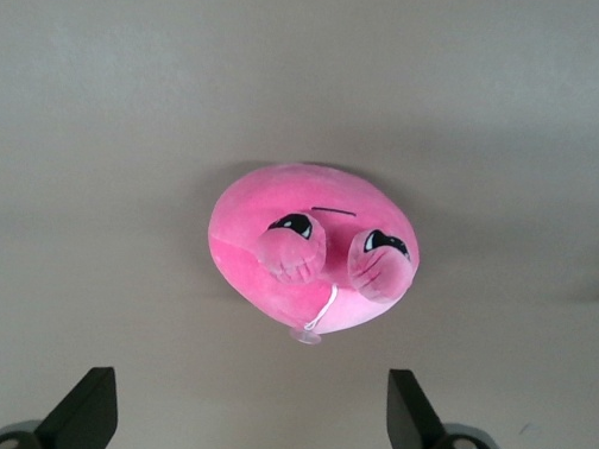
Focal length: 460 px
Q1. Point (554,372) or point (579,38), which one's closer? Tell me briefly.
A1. I'd say point (579,38).

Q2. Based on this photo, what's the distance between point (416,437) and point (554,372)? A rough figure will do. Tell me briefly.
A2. They're about 53 centimetres apart.

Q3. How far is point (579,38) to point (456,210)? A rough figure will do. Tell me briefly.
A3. About 20 centimetres apart.

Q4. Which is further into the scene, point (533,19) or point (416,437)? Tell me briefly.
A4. Point (533,19).

